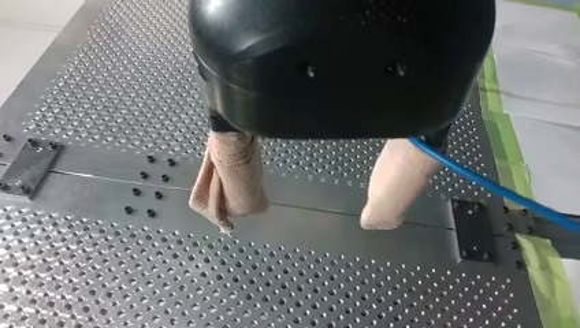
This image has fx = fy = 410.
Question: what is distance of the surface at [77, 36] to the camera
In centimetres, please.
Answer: Around 76.9 cm.

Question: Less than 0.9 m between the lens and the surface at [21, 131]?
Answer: Yep

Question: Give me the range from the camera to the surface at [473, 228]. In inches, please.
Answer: 23.1 in or so.

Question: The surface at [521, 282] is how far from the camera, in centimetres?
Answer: The surface at [521, 282] sits about 54.4 cm away.

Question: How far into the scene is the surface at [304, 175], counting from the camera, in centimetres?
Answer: Depth: 62.0 cm.

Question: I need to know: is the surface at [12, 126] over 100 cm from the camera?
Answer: Nope

